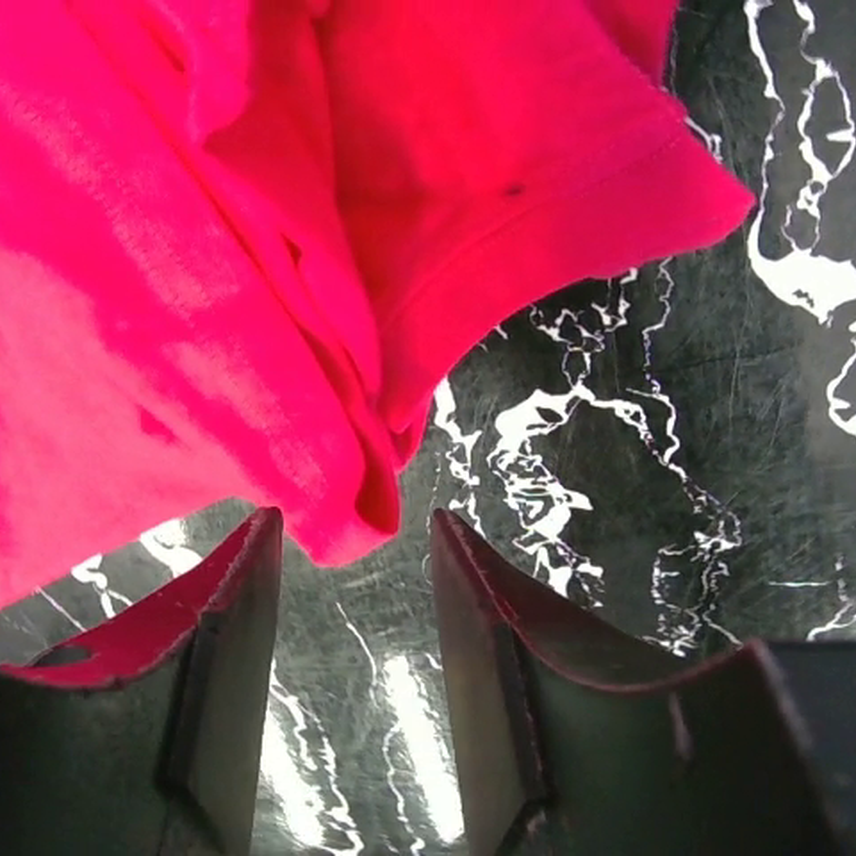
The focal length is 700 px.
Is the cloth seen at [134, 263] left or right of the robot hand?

Left.

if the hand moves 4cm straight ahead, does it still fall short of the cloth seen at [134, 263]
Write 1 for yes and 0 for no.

1

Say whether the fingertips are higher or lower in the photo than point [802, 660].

Higher.

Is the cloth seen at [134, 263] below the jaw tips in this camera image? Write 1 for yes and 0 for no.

0.

